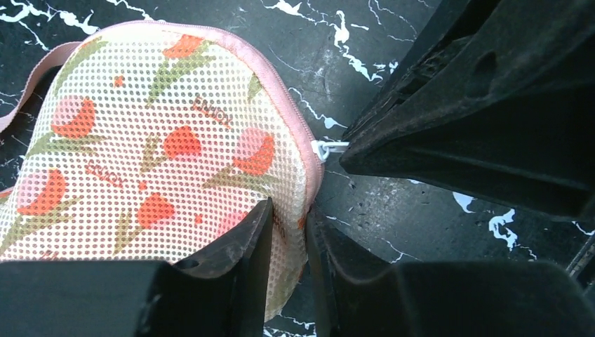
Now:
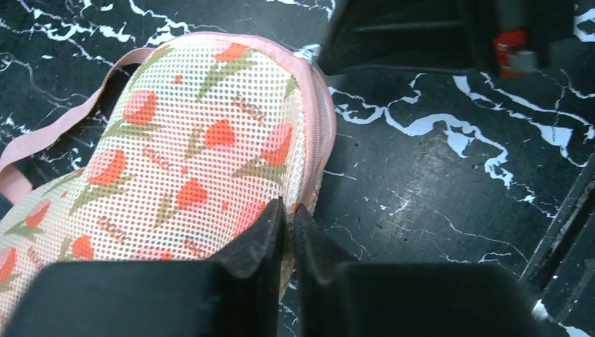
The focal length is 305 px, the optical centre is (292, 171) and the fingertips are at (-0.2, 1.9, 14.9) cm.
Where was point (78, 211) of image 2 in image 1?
[11, 249]
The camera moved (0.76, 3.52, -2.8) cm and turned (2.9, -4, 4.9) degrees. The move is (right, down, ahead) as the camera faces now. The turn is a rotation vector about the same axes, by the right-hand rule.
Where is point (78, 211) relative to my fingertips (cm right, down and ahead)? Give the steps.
Same point in image 1: (11, 249)
Lens distortion: small
With the camera's turn undone = (11, 249) rotated by (-2.9, 4, -4.9) degrees = (52, 283)
Shift in y = 283 - 211 = 72 px
Pixels from centre = 283 - 171 = 112 px
Depth = (focal length · move down - pixels from centre · move ahead) / shift = (305 · 3.52 - 112 · (-2.8)) / 72 = (1073.6 - (-313.6)) / 72 = 1387.2 / 72 = 19.3 cm
Right of the camera ≈ -13.8 cm
Down from the camera ≈ 2.6 cm
From the fingertips = (right, down, depth) - fingertips = (-13.8, 2.6, 19.3) - (-0.2, 1.9, 14.9) = (-13.6, 0.7, 4.4) cm
Would the fingertips close on that exact spot? no
